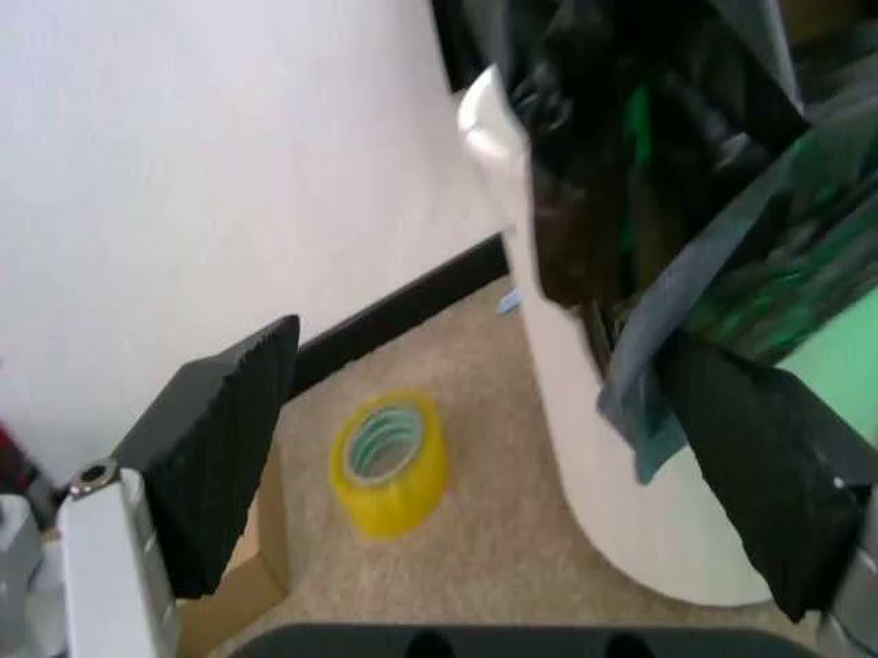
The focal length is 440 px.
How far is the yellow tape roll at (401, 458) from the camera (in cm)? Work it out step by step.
Real size ≈ 11.3 cm
Opposite edges: (335, 492), (443, 438)
Size in the image = √((443 − 335)² + (492 − 438)²) = 121 px
Distance from the camera = focal length × real size / size in the image = 440 × 11.3 / 121 = 41.1 cm
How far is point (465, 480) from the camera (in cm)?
44.6
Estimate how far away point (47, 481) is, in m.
0.55
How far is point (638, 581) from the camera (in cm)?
32.7
